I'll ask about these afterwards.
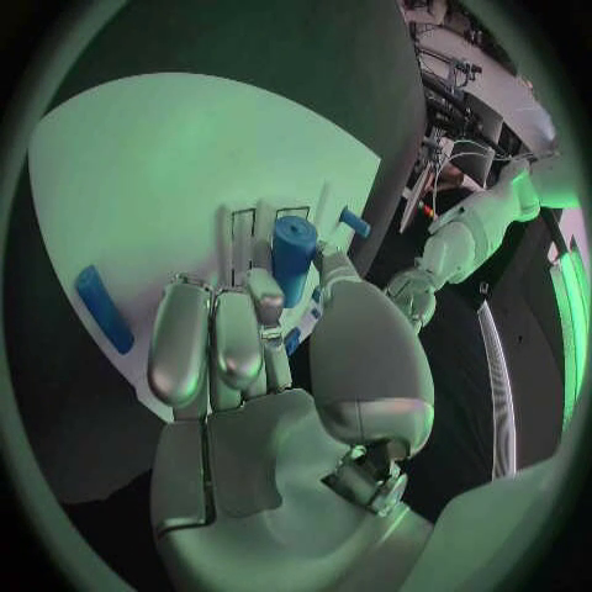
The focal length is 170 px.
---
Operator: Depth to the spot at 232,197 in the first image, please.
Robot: About 10.3 cm.
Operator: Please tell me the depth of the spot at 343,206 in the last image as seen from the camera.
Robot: Estimated at 21.4 cm.
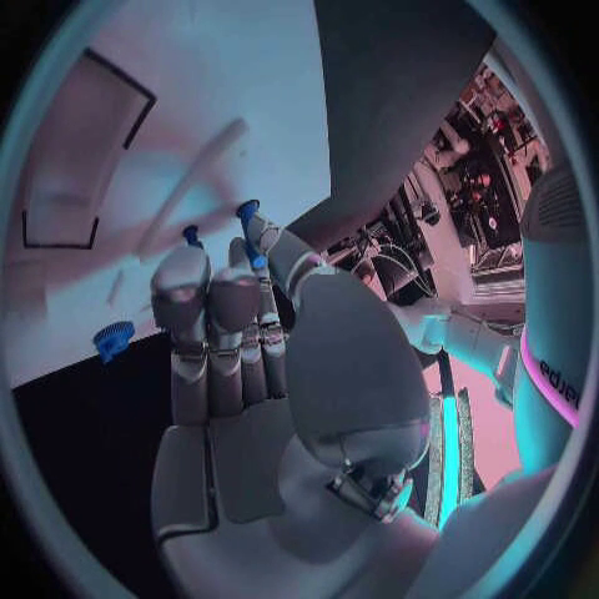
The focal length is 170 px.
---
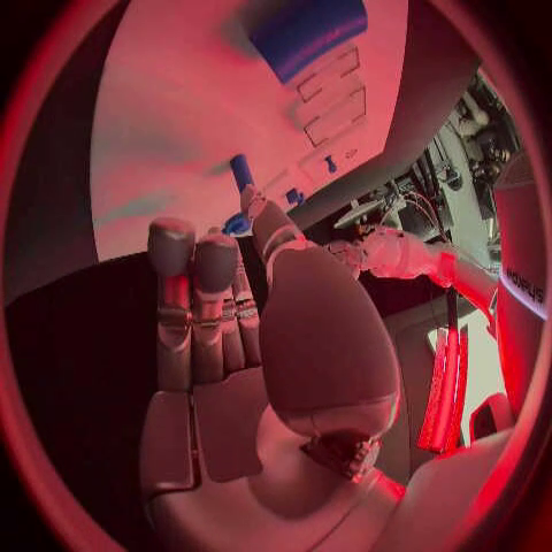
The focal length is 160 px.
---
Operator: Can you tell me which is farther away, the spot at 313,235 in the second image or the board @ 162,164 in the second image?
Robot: The spot at 313,235 in the second image lies farther out.
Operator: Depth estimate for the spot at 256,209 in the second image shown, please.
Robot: Maybe 12.7 cm.
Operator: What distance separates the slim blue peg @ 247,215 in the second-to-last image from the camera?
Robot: It's about 12.1 cm away.
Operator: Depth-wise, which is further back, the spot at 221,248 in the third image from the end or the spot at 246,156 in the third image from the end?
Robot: It would be the spot at 221,248 in the third image from the end.
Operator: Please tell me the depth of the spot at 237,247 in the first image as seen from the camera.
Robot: Roughly 11.7 cm from the viewpoint.
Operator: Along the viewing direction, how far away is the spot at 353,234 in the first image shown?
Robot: Close to 31.0 cm.
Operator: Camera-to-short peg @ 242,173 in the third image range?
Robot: Depth: 12.8 cm.
